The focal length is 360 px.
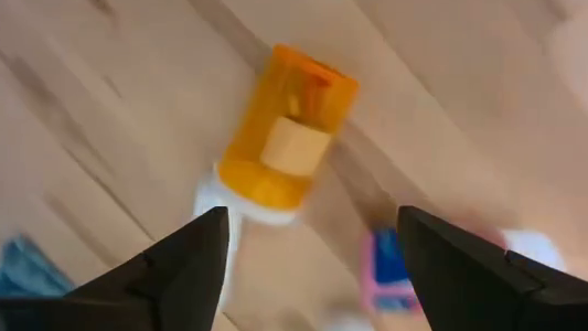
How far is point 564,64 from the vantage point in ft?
0.482

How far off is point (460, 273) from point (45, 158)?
239 mm

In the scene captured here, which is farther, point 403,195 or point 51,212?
point 51,212

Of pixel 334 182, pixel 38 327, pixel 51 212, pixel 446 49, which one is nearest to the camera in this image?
pixel 38 327

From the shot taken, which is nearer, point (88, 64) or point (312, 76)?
point (312, 76)

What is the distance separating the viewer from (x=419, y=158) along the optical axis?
0.171 metres

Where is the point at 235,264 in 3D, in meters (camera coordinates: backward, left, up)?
(-0.212, 0.035, -0.059)

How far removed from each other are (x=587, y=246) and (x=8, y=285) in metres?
0.337

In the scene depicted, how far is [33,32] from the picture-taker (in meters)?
0.194

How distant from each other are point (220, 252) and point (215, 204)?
0.108 m

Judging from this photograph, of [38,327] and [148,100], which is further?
[148,100]

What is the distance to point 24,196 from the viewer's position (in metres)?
0.232

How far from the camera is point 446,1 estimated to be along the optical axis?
0.489ft

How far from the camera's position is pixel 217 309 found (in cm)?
22.6

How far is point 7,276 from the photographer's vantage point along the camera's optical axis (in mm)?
233

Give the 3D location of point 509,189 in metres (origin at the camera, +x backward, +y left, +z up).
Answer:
(-0.167, -0.100, -0.011)

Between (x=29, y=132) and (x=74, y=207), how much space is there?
5.3cm

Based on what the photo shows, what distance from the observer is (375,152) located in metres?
0.175

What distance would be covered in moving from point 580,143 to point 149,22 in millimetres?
207

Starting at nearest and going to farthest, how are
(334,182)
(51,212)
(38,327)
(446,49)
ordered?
(38,327), (446,49), (334,182), (51,212)

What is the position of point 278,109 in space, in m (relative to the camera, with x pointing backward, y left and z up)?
(-0.163, 0.007, 0.025)

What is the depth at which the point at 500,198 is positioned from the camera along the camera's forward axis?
16.9 cm

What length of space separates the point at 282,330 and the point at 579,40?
8.21 inches
